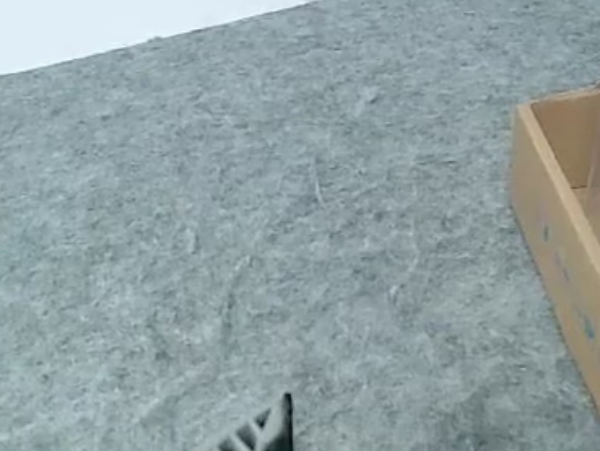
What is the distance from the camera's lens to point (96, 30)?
481mm

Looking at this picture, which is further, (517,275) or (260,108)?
(260,108)

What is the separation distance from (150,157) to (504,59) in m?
0.201

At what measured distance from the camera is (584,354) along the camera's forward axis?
0.243 m

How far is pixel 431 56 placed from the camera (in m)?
0.427

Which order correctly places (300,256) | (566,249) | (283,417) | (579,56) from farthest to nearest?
(579,56)
(300,256)
(566,249)
(283,417)

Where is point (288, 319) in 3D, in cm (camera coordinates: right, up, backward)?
(-0.5, -3.8, -29.8)

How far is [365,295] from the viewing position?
30.1 cm

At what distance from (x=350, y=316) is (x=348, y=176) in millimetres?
89

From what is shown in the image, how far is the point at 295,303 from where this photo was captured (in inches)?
11.97

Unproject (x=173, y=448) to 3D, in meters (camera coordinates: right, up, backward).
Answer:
(-0.045, -0.080, -0.262)

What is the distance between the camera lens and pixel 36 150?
420 mm

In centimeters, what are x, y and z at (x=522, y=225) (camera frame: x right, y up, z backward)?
(9.3, 0.0, -30.1)

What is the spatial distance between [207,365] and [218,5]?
27.6 cm

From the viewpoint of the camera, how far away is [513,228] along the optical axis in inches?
12.34

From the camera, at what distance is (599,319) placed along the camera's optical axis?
0.735 ft

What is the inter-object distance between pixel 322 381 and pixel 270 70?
0.742ft

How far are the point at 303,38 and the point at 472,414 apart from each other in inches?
11.20

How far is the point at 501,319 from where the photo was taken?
278 mm

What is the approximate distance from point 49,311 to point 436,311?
16.6 centimetres

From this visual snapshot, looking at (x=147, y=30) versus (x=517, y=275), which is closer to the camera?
(x=517, y=275)

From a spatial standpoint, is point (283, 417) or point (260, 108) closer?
point (283, 417)

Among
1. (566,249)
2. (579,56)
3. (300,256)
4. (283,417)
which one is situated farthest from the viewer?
(579,56)
